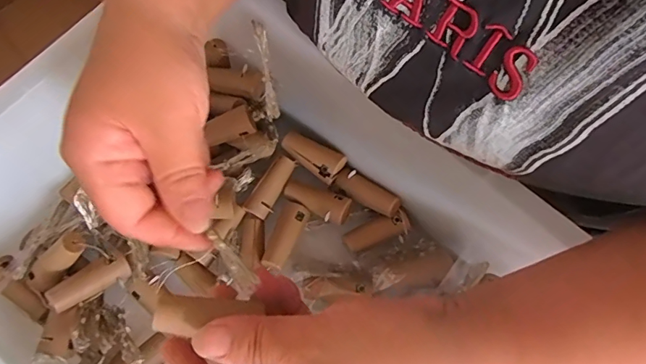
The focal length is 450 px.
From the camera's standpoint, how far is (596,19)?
0.153 meters

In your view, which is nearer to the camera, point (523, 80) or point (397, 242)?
point (523, 80)

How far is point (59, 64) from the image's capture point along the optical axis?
0.265 m

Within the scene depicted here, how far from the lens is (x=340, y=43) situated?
0.759 ft

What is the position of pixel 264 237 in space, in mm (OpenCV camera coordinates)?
(-43, 41, 334)

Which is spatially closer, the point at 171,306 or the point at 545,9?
the point at 545,9

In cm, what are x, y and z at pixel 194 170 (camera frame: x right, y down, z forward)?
(-6.0, -0.6, 20.8)

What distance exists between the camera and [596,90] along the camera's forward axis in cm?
16.3

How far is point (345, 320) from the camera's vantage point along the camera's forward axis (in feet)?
0.584

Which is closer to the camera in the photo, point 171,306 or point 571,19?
point 571,19

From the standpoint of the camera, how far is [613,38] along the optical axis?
0.148 meters

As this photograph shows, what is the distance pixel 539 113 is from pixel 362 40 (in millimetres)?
89

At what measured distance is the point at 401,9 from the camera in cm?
19.5

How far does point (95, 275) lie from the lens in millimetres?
298

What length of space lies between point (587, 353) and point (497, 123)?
94 mm

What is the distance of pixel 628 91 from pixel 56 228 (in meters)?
0.338

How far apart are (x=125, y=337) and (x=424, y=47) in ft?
0.825

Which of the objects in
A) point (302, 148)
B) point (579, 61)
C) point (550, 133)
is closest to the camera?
point (579, 61)

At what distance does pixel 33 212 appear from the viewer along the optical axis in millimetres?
317

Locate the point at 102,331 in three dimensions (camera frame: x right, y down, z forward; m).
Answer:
(-0.145, 0.098, 0.294)

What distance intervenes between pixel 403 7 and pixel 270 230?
0.194 meters

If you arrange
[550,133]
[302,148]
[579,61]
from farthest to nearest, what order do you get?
[302,148] → [550,133] → [579,61]

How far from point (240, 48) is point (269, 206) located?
11.4cm
